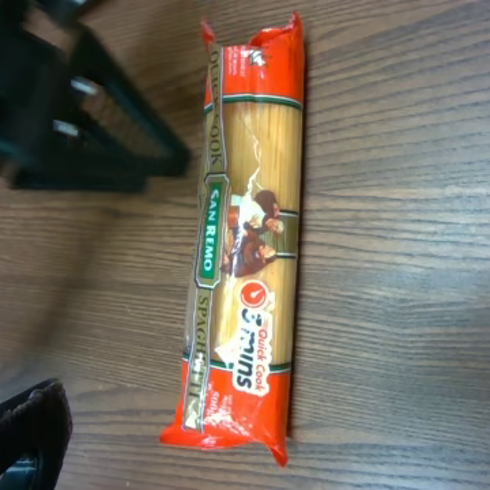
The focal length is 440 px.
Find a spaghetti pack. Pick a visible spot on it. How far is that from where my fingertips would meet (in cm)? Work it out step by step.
Where the fingertips would meet: pixel (279, 405), depth ≈ 9.5 cm
Spaghetti pack: pixel (232, 413), depth ≈ 29.5 cm
Forward = object depth - fingertip depth = 29.5 - 9.5 = 20.0 cm
Right of the fingertips ≈ -3.2 cm
Down from the fingertips ≈ 7.9 cm
Straight-line distance = √(forward² + right² + down²) = √(20.0² + (-3.2)² + 7.9²) = 21.7 cm
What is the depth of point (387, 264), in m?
0.297
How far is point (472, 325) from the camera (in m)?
0.273
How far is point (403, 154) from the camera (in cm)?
29.7
